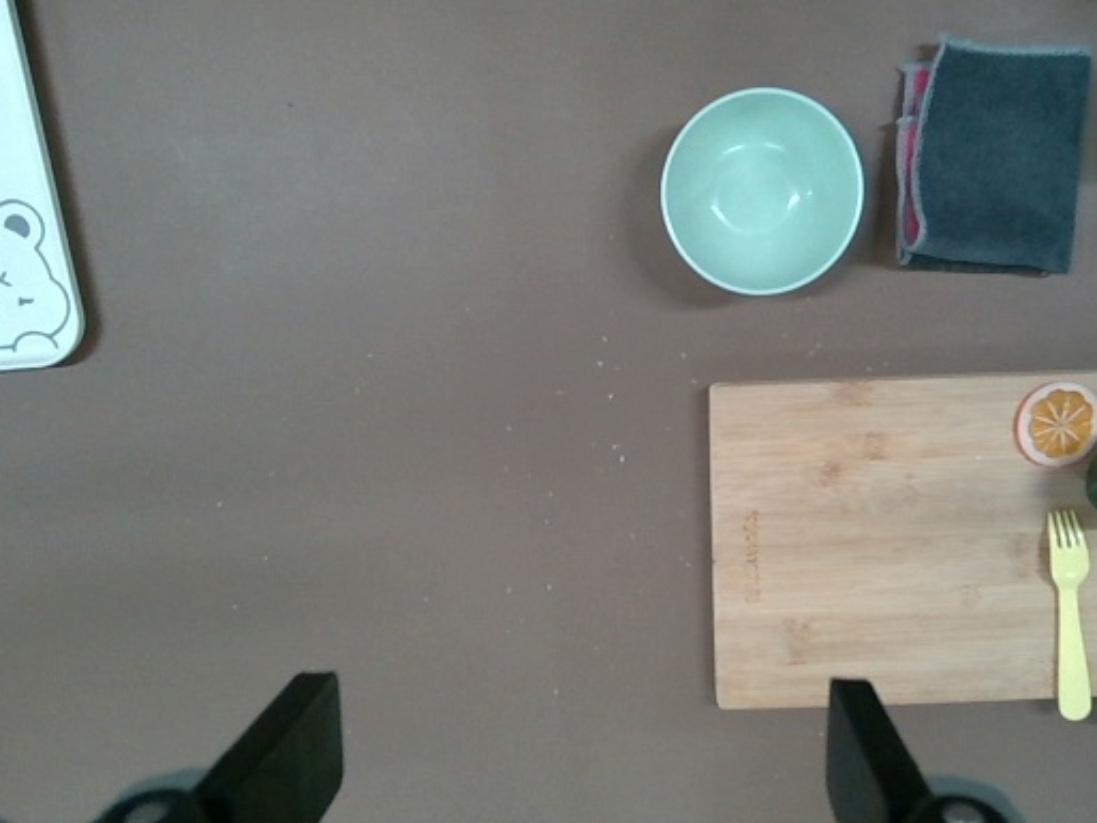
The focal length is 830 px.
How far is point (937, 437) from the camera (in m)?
0.558
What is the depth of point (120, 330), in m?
0.567
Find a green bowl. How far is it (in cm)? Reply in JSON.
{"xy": [762, 189], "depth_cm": 53.0}
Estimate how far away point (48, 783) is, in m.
0.632
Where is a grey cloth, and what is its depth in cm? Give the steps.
Position in the image: (995, 157)
Opposite edges: (981, 270), (996, 48)
Apparent size = sqrt((996 - 981)**2 + (270 - 48)**2) = 223 px
Actual size ~ 13.9 cm
Distance from the camera = focal length * actual size / apparent size = 830 * 13.9 / 223 = 51.7 cm
